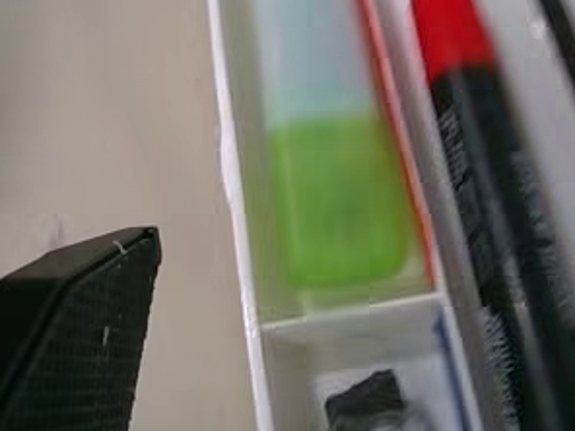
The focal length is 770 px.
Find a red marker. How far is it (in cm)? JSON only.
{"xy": [548, 391], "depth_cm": 14.7}
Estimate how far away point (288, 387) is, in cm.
16.0
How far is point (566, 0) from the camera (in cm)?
19.8
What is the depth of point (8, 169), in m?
0.188
